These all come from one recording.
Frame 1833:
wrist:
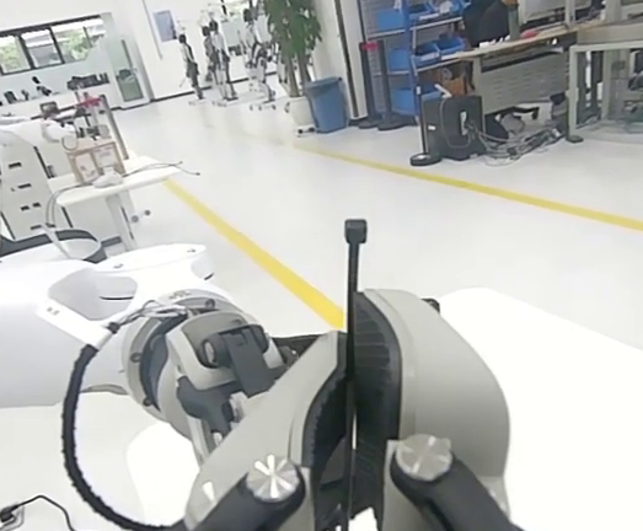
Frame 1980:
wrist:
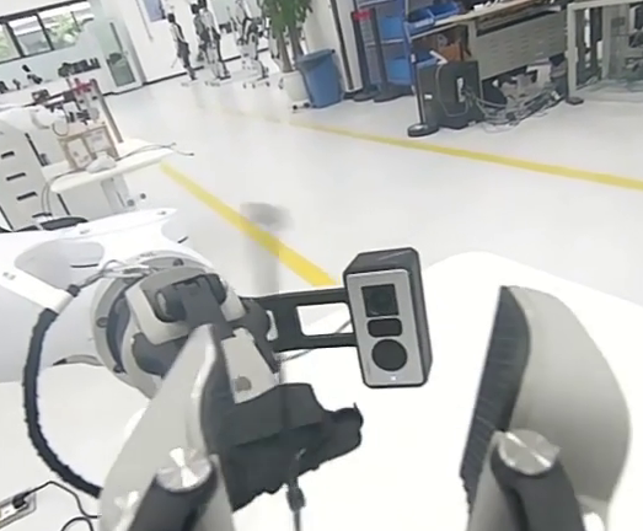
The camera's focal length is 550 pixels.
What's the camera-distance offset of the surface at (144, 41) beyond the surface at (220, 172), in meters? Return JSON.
{"answer_m": 2.5}
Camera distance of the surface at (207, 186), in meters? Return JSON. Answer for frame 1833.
{"answer_m": 4.9}
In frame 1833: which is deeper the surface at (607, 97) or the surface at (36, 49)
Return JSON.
{"answer": "surface at (36, 49)"}
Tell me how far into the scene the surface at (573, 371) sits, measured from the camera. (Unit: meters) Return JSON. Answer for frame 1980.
{"answer_m": 0.1}
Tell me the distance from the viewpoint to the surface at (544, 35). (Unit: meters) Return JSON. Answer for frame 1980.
{"answer_m": 4.2}
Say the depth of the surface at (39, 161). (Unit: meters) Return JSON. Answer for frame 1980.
{"answer_m": 3.1}
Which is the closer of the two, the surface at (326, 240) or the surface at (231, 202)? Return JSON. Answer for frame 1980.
{"answer": "surface at (326, 240)"}
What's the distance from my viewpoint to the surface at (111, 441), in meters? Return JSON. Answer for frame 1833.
{"answer_m": 1.8}
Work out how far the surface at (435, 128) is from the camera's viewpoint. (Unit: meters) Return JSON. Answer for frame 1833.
{"answer_m": 4.3}
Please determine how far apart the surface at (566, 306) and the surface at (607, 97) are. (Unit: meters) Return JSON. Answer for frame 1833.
{"answer_m": 2.8}
